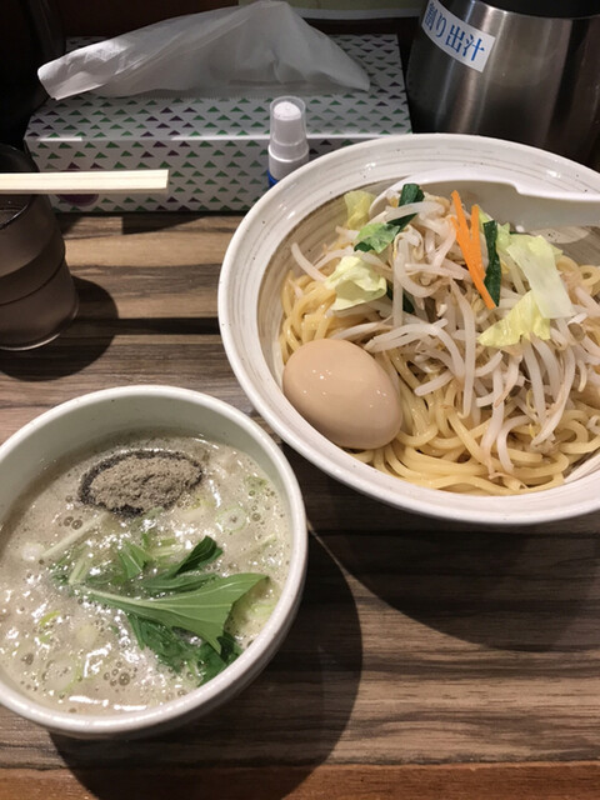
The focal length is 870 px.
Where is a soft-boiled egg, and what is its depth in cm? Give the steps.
Location: (343, 394)
Edge pixels: (294, 353), (394, 436)
Size in pixels = sqrt((394 - 294)^2 + (436 - 353)^2) = 130 px
Real size ≈ 6.0 cm
Distance = focal length * real size / size in pixels = 870 * 6.0 / 130 = 40.2 cm
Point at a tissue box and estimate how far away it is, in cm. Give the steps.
Location: (209, 135)
Edge pixels: (36, 161), (404, 101)
Size in pixels = sqrt((404 - 36)^2 + (161 - 101)^2) = 373 px
Real size ≈ 22.5 cm
Distance = focal length * real size / size in pixels = 870 * 22.5 / 373 = 52.5 cm
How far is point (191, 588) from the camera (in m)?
0.353
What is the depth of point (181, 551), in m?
0.365
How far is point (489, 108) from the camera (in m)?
0.510
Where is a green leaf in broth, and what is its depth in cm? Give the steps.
Location: (188, 605)
Edge pixels: (86, 598), (263, 579)
Size in pixels = sqrt((263 - 86)^2 + (598 - 579)^2) = 178 px
Real size ≈ 7.0 cm
Distance = focal length * real size / size in pixels = 870 * 7.0 / 178 = 34.2 cm
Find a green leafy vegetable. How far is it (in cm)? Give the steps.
Location: (165, 599)
Edge pixels: (65, 554), (238, 649)
Size in pixels = sqrt((238 - 65)^2 + (649 - 554)^2) = 197 px
Real size ≈ 7.8 cm
Distance = focal length * real size / size in pixels = 870 * 7.8 / 197 = 34.4 cm
